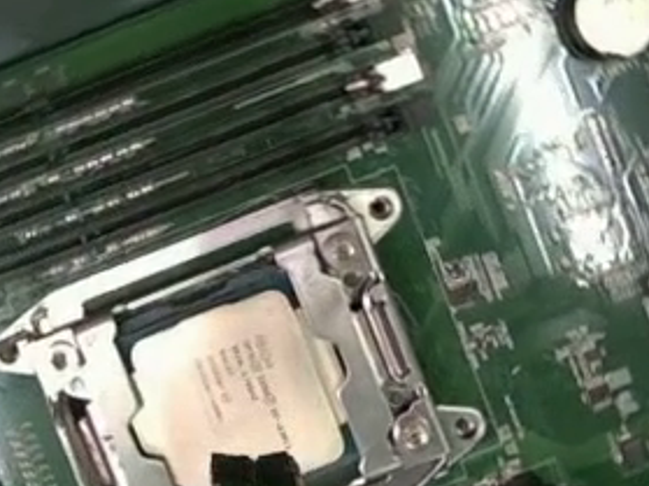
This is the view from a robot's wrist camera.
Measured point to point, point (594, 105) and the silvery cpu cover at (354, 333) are 7.8 cm apart.
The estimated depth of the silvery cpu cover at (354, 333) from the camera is 21.7 cm.
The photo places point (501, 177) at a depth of 22.3 cm.
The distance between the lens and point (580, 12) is 21.4 cm.
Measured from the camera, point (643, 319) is 23.2 cm away.
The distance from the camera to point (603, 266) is 22.9 cm.
